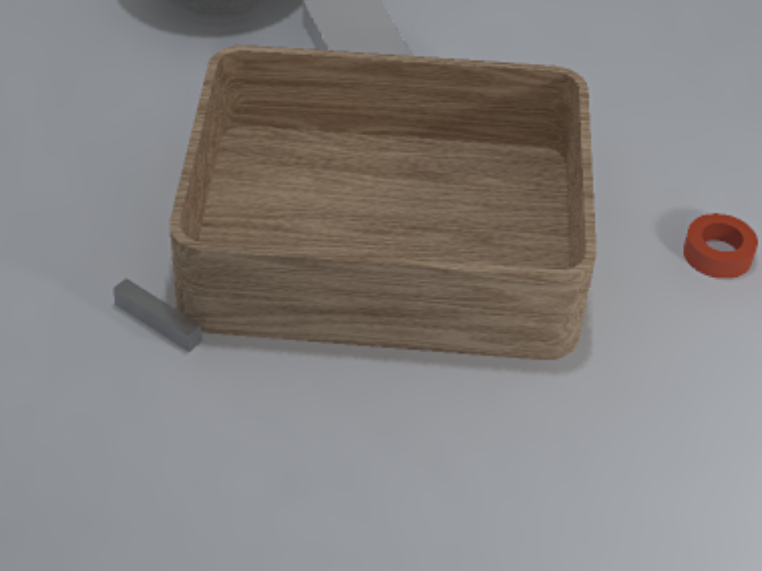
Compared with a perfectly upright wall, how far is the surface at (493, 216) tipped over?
Approximately 90°
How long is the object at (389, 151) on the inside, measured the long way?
Approximately 29 centimetres
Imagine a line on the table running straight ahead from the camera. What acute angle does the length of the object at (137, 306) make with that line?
Approximately 55°
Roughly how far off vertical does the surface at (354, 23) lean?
Approximately 90°
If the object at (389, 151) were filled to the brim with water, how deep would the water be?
Approximately 8 centimetres
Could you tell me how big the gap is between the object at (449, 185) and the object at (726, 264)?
Approximately 8 centimetres
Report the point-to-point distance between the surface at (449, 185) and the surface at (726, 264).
Approximately 23 centimetres
